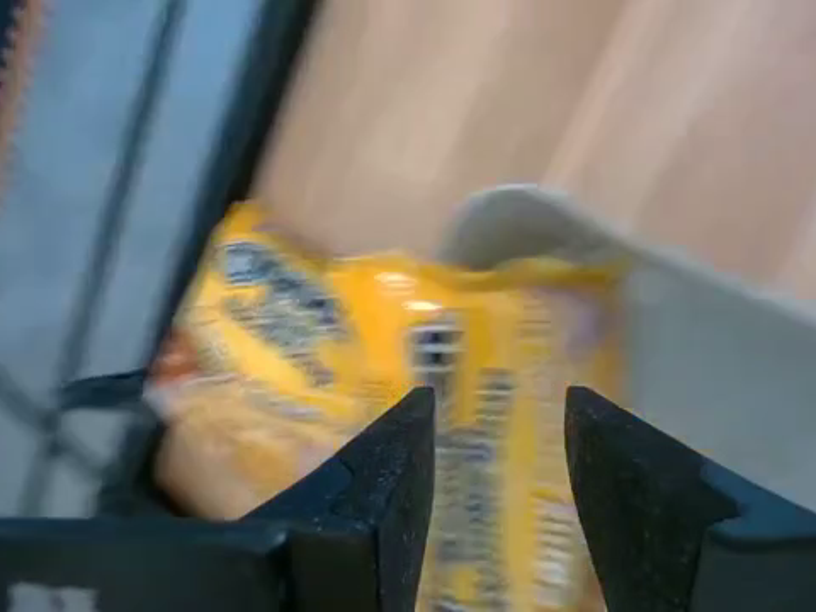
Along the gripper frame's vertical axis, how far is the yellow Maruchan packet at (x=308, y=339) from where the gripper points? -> You'd move 4.0 centimeters down.
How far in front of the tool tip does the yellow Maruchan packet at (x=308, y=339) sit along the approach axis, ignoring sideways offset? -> Roughly 13.1 centimeters ahead of the tips.
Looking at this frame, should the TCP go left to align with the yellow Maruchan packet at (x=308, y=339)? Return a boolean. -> True
